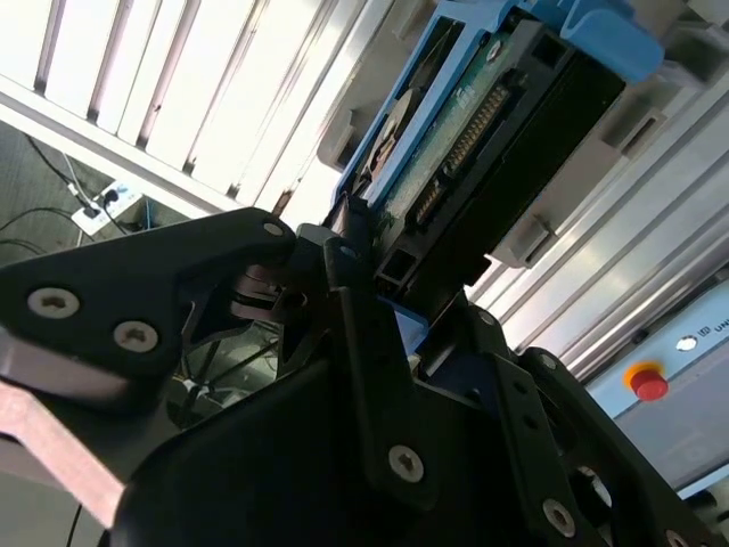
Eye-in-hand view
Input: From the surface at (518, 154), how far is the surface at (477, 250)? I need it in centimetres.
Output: roughly 2.5 centimetres
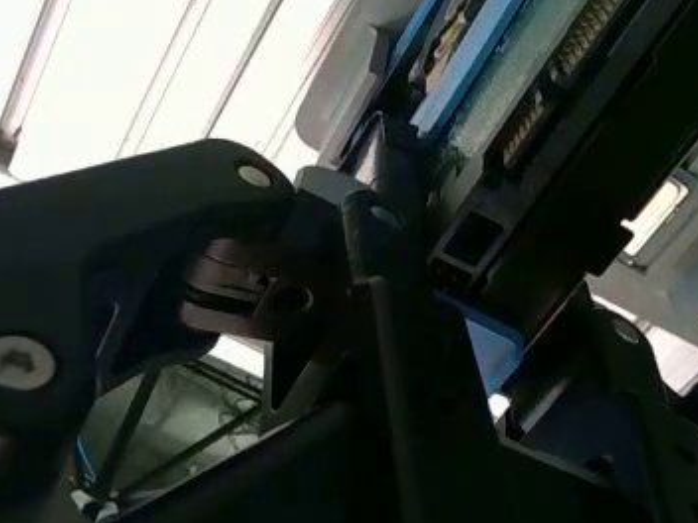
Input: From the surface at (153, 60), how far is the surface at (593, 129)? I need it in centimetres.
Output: roughly 19.8 centimetres
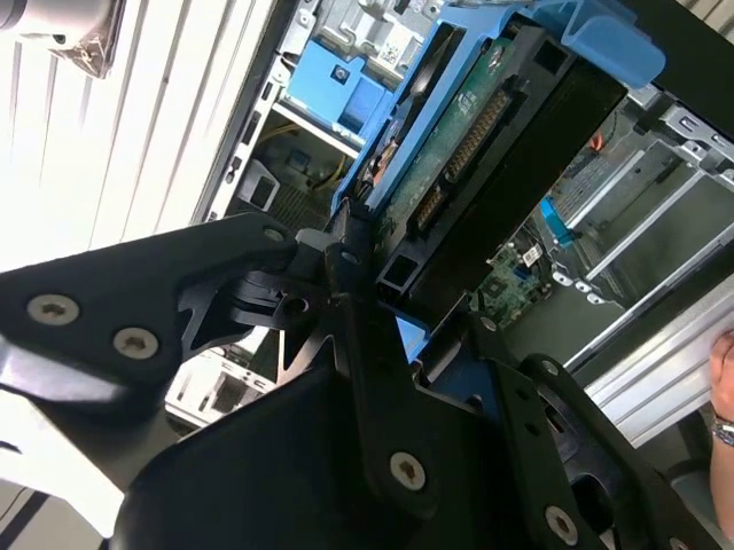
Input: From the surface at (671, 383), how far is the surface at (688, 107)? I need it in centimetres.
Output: roughly 45.0 centimetres
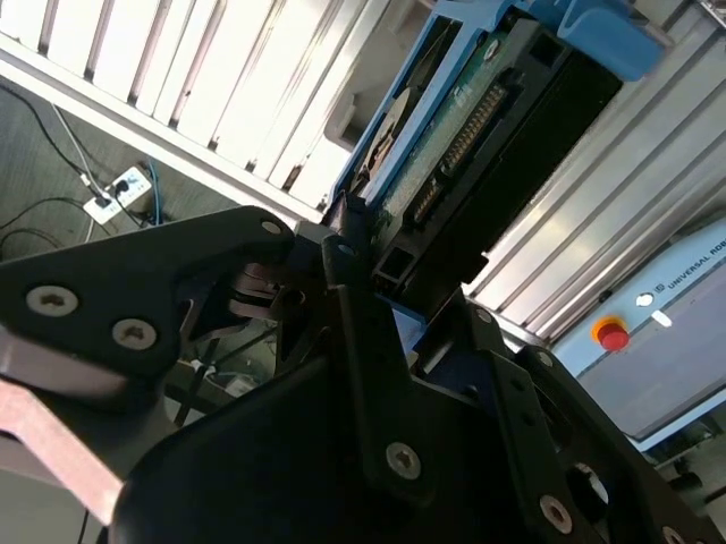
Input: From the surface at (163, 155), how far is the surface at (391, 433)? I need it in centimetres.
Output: roughly 43.9 centimetres
